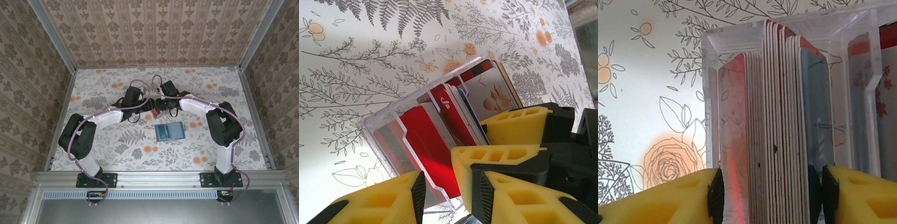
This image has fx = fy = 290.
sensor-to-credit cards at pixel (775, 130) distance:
7.9 centimetres
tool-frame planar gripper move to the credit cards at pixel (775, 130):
Right: 0.1 centimetres / up: 2.3 centimetres
